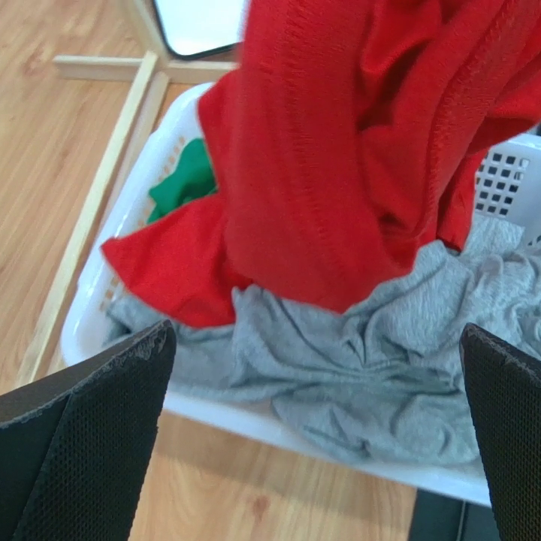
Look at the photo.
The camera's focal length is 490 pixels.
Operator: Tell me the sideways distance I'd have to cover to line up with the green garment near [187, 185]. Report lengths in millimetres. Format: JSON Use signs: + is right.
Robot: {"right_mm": -101}
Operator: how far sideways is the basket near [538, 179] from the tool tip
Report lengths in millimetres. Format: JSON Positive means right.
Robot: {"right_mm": 171}
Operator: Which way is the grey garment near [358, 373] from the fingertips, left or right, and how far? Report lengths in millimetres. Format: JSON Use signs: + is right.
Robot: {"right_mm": 24}
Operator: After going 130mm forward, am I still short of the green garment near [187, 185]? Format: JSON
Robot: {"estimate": true}
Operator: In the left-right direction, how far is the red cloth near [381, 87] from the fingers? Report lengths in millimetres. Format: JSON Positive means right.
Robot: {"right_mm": 17}
